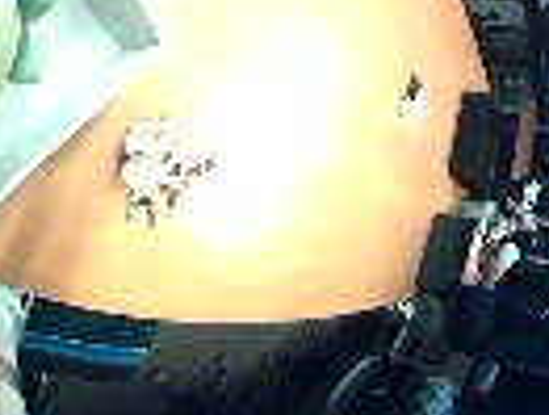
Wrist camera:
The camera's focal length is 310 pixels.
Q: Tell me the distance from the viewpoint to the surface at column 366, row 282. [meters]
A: 1.047m.
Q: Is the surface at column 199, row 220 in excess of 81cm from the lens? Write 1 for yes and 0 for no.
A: 0
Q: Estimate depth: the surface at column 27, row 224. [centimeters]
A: Roughly 35.9cm from the viewpoint.
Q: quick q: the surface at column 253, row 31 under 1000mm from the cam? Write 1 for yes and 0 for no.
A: 1
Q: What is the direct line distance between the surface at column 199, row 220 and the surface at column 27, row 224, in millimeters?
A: Somewhere around 264mm.
